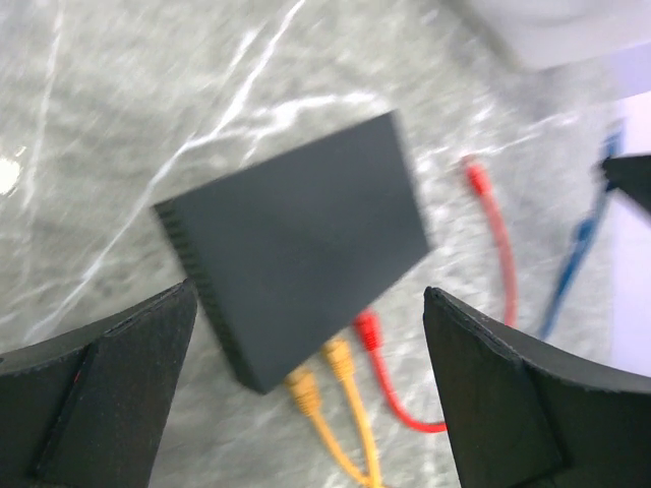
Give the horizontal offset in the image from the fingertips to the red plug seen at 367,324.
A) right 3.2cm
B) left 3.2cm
A
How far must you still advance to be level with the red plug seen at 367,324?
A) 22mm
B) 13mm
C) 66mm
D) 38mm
D
